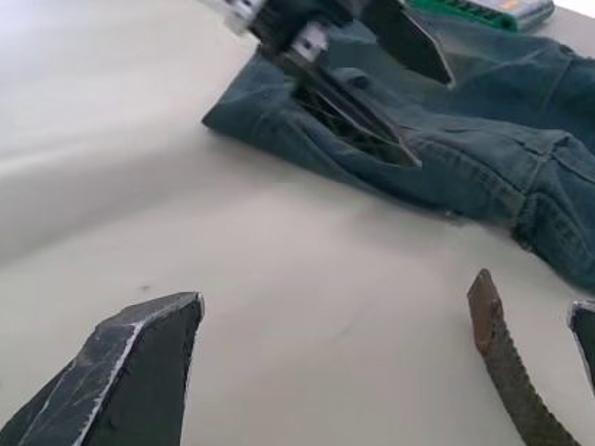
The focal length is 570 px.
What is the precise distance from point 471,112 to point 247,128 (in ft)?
0.603

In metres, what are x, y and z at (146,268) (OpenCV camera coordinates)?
(-0.078, 0.024, 0.301)

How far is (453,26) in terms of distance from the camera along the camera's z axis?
22.15 inches

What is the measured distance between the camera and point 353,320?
0.279 m

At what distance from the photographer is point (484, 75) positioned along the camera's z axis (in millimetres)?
466

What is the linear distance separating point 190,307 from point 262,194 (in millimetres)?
260

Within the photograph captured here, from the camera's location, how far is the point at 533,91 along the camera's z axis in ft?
1.476

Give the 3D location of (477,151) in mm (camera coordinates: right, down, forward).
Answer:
(116, -46, 359)

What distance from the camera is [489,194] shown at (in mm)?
342

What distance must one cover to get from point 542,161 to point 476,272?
3.65 inches

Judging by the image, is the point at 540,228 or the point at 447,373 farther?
the point at 540,228

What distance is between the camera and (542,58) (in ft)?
1.496

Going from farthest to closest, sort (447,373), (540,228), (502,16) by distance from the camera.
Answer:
(502,16) > (540,228) > (447,373)

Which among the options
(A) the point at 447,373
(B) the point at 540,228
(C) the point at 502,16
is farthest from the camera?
(C) the point at 502,16

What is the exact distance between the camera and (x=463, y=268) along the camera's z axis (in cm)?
31.1

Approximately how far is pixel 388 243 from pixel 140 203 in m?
0.147

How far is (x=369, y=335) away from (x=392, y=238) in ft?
0.249

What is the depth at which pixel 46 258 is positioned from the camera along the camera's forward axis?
304 millimetres

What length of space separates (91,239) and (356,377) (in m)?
0.164

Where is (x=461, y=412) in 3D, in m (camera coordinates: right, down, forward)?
(0.072, 0.083, 0.238)

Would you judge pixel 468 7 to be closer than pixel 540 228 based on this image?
No

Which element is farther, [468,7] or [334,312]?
[468,7]

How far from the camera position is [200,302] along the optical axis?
11.2 centimetres
